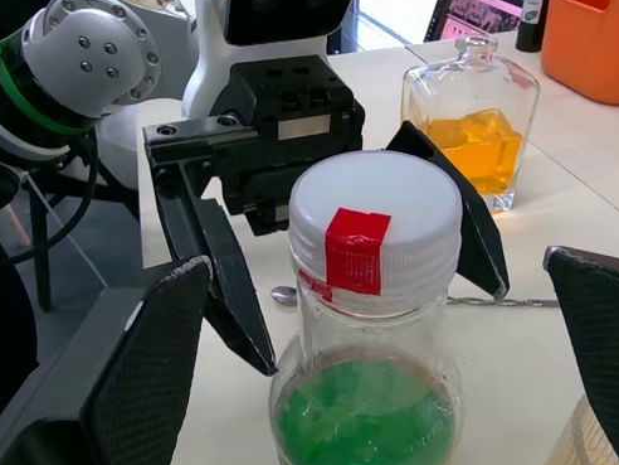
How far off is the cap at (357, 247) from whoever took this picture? 3.3 inches
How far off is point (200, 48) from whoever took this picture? 7.4 inches
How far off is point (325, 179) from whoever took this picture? 3.9 inches
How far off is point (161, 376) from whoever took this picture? 3.0 inches
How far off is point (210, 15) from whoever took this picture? 6.8 inches
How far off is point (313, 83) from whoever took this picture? 7.0 inches
